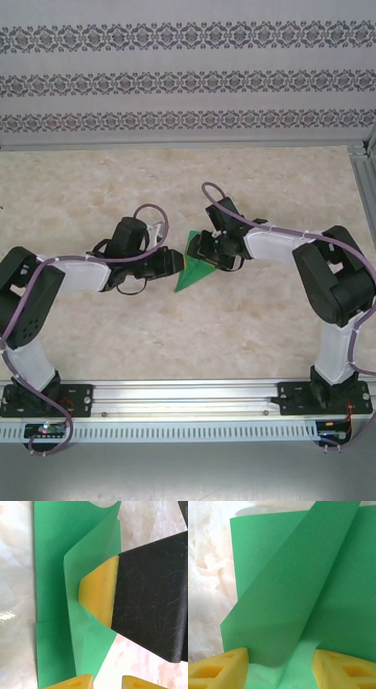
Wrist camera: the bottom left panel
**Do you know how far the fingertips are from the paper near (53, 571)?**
0.080 m.

